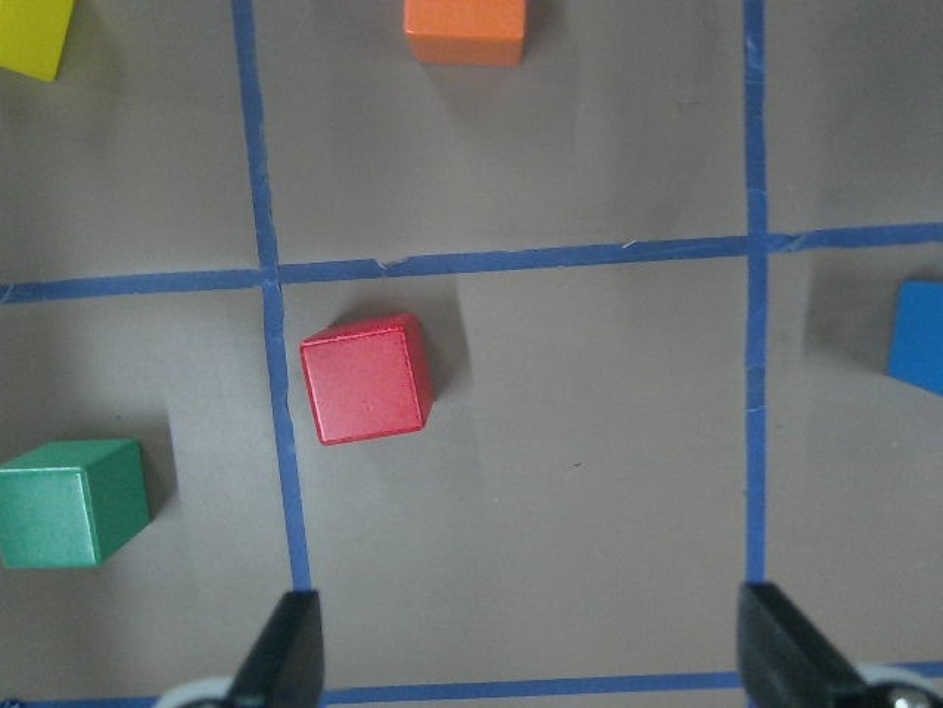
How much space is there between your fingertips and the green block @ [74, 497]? 25.3cm
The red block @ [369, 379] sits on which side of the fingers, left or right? left
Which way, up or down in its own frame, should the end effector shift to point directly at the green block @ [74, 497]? down
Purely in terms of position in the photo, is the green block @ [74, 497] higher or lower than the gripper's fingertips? higher
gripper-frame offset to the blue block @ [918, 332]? 19.9cm to the right; 4.9cm up; 17.2cm forward
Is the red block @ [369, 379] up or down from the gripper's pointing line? up
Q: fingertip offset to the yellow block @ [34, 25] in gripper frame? 21.0cm to the left; 18.8cm up; 16.6cm forward
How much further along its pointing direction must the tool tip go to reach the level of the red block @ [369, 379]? 14.9cm
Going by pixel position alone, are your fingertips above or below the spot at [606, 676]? above
